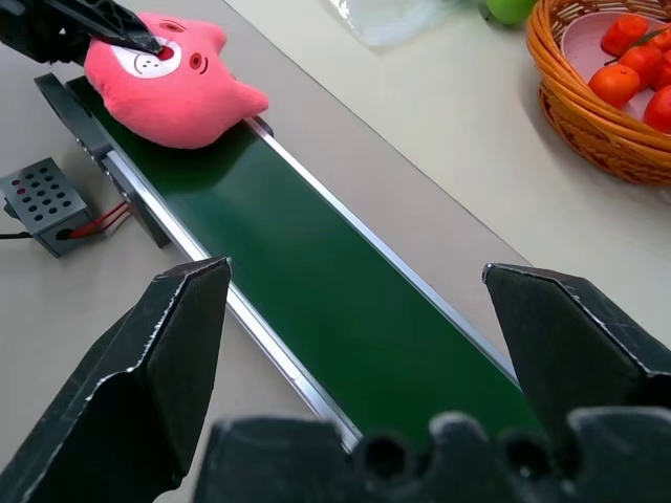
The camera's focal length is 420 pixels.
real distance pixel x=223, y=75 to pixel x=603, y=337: 25 centimeters
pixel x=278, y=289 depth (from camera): 21 centimeters
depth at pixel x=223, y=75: 25 centimeters
